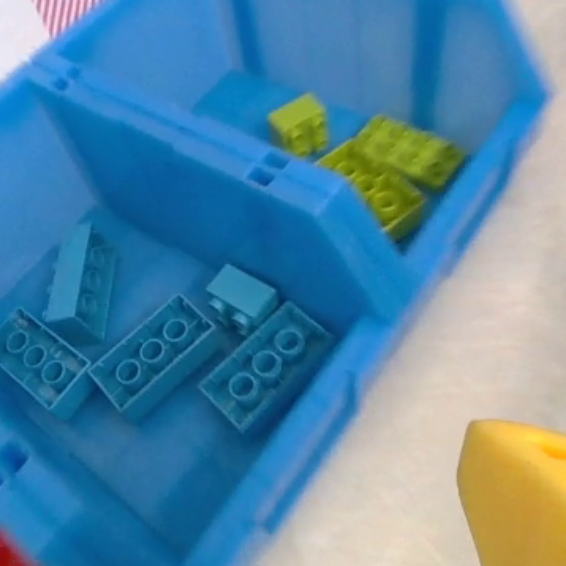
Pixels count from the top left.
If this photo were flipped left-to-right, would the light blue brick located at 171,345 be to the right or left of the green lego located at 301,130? right
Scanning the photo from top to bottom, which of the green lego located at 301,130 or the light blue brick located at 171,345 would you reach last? the light blue brick
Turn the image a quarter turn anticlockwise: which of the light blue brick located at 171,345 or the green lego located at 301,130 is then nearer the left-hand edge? the green lego
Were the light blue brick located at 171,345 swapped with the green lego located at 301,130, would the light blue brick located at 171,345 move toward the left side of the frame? no
